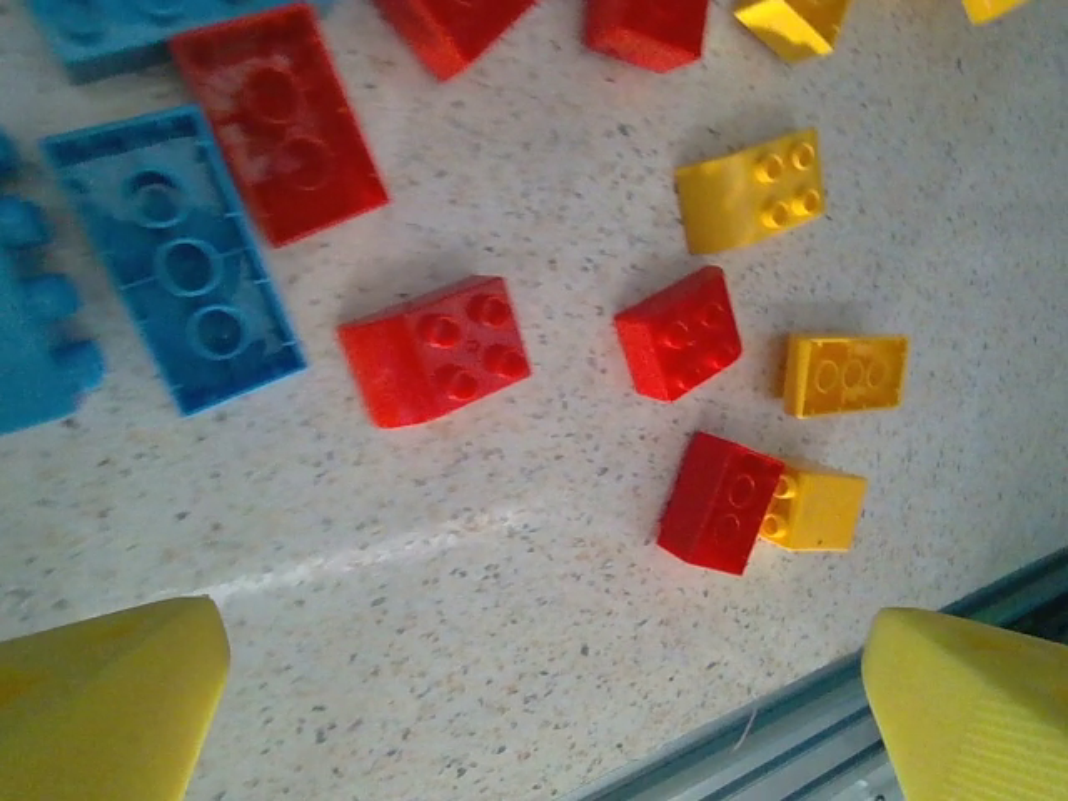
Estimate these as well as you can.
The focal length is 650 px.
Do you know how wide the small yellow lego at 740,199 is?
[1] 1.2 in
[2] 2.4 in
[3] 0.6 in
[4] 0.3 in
1
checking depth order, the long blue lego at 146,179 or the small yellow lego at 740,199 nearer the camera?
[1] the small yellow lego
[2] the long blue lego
2
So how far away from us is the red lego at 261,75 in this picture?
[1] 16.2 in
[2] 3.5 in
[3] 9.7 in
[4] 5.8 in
4
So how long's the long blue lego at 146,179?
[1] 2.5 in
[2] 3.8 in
1
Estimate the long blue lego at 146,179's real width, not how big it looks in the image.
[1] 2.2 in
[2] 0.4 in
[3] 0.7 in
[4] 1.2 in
4
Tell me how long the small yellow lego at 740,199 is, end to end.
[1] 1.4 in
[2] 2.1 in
2
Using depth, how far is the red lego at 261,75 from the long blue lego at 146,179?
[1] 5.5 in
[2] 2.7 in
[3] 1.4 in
3
